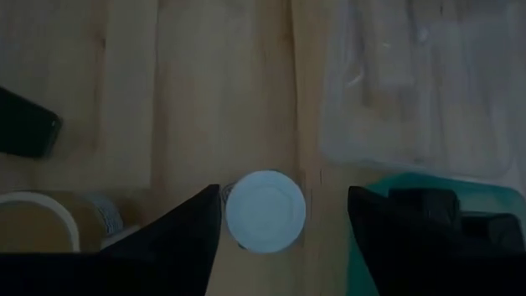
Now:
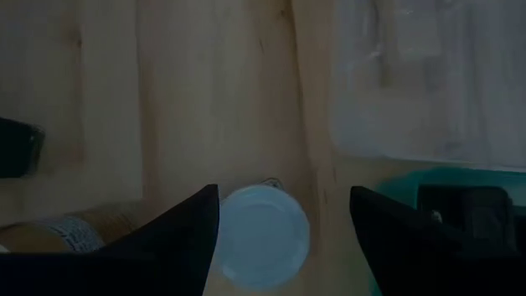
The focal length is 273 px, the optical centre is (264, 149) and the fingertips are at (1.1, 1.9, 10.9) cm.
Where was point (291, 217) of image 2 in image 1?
[290, 200]
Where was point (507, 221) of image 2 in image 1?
[455, 217]
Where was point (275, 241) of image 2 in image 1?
[278, 216]
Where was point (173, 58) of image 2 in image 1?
[187, 64]
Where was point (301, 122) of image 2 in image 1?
[294, 129]
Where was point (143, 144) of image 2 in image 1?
[154, 138]
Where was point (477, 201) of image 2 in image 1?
[433, 200]
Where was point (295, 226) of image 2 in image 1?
[293, 208]
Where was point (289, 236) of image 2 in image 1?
[289, 212]
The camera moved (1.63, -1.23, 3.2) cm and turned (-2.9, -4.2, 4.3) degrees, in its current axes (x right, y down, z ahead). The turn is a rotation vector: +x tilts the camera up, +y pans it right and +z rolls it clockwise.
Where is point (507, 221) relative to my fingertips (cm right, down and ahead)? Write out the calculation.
Same point in image 1: (455, 217)
Lens distortion: small
With the camera's turn undone = (455, 217) rotated by (2.9, 4.2, -4.3) degrees = (489, 190)
Disparity in y = 190 - 221 = -31 px
Pixels from centre = 190 - 149 = 41 px
Depth = (focal length * move down - pixels from centre * move ahead) / disparity = (273 * (-1.23) - 41 * 3.2) / (-31) = (-335.79 - 131.2) / (-31) = -466.99 / (-31) = 15.1 cm
Right of the camera ≈ 13.6 cm
Down from the camera ≈ 4.1 cm
Offset = (right, down, depth) - fingertips = (13.6, 4.1, 15.1) - (1.1, 1.9, 10.9) = (12.5, 2.2, 4.2) cm
Between the fingers? no
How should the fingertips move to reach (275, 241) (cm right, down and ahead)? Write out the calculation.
Same point in image 1: (278, 216)
Lens distortion: small
With the camera's turn undone = (278, 216) rotated by (2.9, 4.2, -4.3) degrees = (302, 200)
Disparity in y = 200 - 241 = -41 px
Pixels from centre = 200 - 149 = 51 px
Depth = (focal length * move down - pixels from centre * move ahead) / disparity = (273 * (-1.23) - 51 * 3.2) / (-41) = (-335.79 - 163.2) / (-41) = -498.99 / (-41) = 12.2 cm
Right of the camera = (x - centre x) * depth / focal length = (275 - 264) * 12.2 / 273 = 0.5 cm
Down from the camera = (y - centre y) * depth / focal length = (241 - 149) * 12.2 / 273 = 4.1 cm
Offset = (right, down, depth) - fingertips = (0.5, 4.1, 12.2) - (1.1, 1.9, 10.9) = (-0.6, 2.2, 1.3) cm
Between the fingers? no
